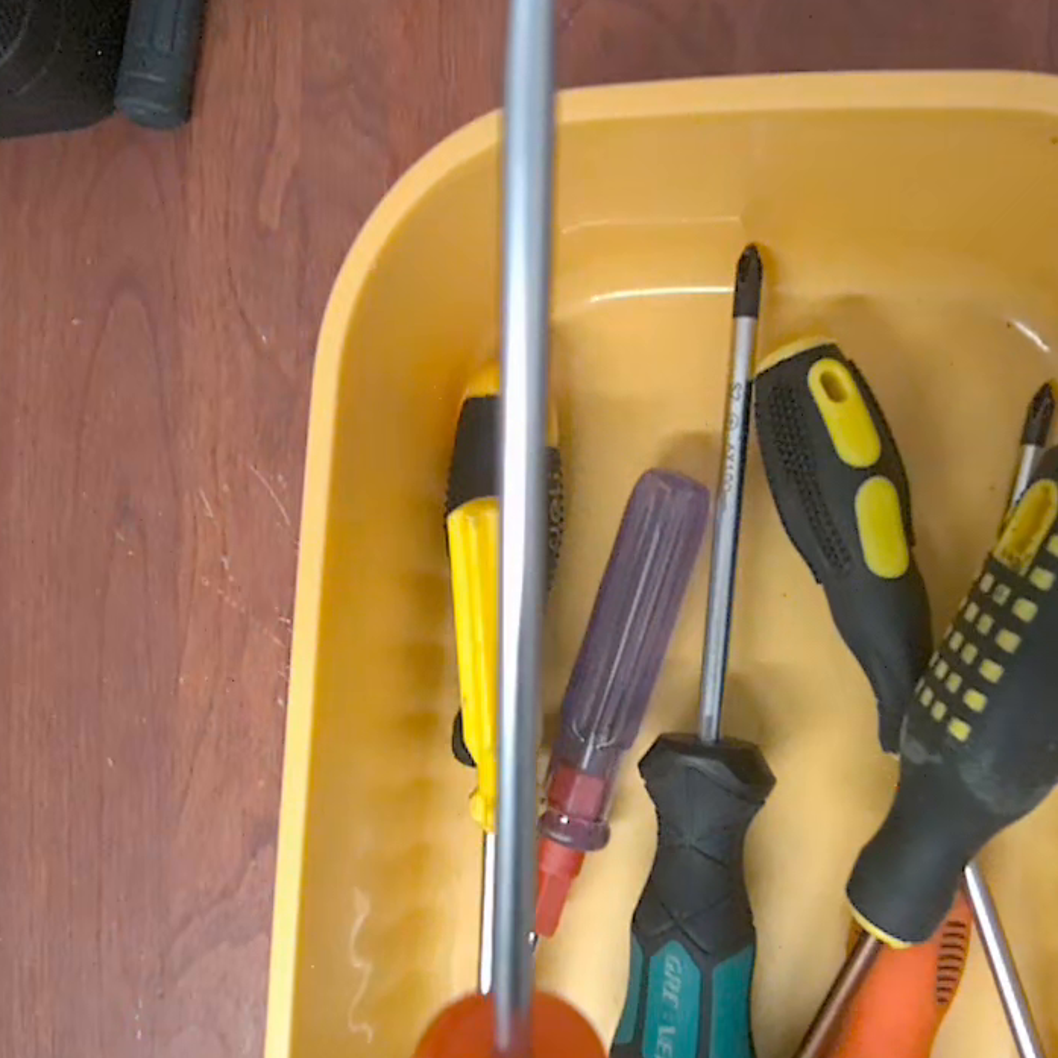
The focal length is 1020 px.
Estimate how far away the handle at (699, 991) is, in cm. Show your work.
Physical size ≈ 2.6 cm
Edge pixels: (626, 987), (749, 994)
Size in the image = sqrt((749 - 626)^2 + (994 - 987)^2) = 123 px
Depth = focal length * physical size / size in the image = 1020 * 2.6 / 123 = 21.6 cm
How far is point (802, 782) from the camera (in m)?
0.237
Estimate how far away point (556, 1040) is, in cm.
7.6
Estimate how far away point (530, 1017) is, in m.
0.075
